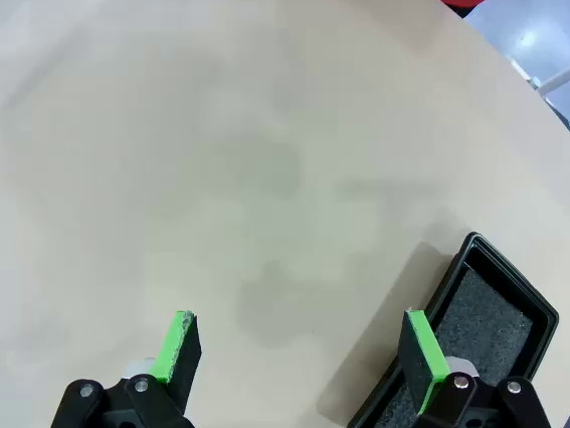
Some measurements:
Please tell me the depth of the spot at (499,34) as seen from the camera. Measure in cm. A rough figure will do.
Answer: approx. 117 cm
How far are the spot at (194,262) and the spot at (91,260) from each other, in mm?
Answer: approx. 77 mm
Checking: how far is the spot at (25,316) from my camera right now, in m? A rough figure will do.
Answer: approx. 0.22 m
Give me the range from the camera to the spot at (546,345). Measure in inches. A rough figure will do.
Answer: approx. 10 in
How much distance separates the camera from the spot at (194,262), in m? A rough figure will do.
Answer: approx. 0.24 m
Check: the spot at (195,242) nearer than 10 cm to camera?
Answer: nope
